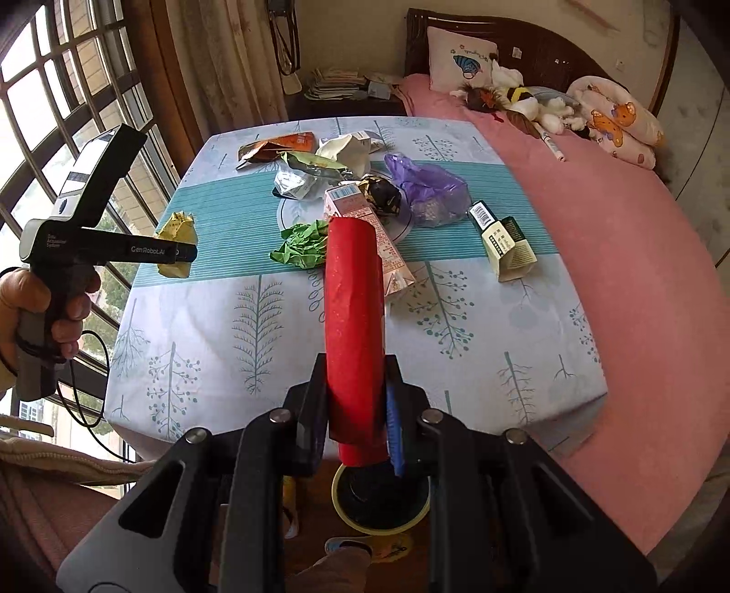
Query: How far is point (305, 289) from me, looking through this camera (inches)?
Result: Somewhere near 13.0 inches.
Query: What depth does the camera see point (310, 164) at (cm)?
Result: Approximately 36.1 centimeters.
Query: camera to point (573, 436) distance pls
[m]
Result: Point (573, 436) sits about 0.295 meters away.
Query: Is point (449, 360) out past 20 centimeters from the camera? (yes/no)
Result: Yes
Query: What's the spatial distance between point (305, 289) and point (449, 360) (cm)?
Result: My estimate is 18.1 centimeters.
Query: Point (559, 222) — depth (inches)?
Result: The camera is 23.4 inches from point (559, 222).
